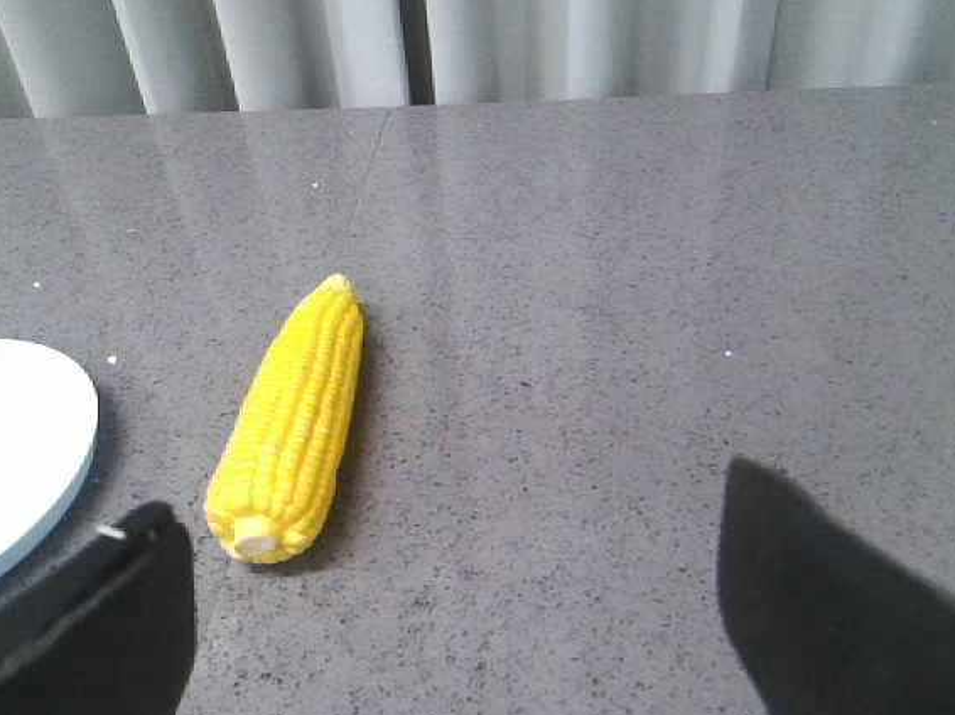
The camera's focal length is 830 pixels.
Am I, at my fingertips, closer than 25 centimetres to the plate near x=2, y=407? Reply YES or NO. NO.
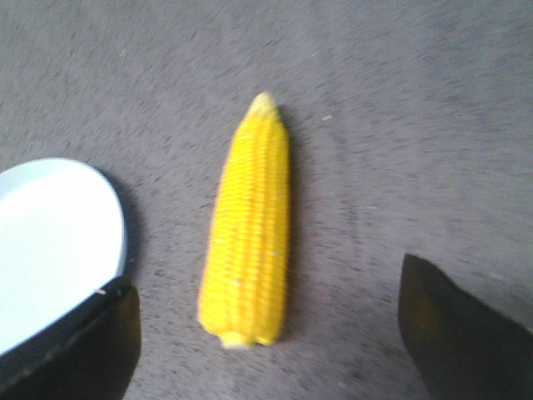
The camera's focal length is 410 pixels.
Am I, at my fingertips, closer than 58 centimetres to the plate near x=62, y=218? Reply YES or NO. YES.
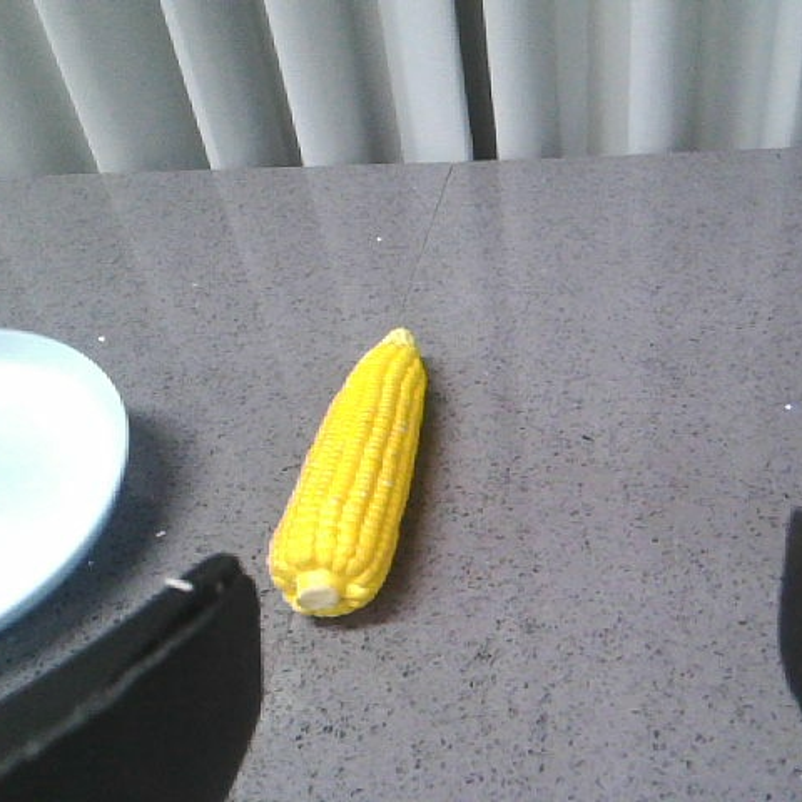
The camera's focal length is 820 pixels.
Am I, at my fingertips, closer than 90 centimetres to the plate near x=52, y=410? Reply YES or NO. YES.
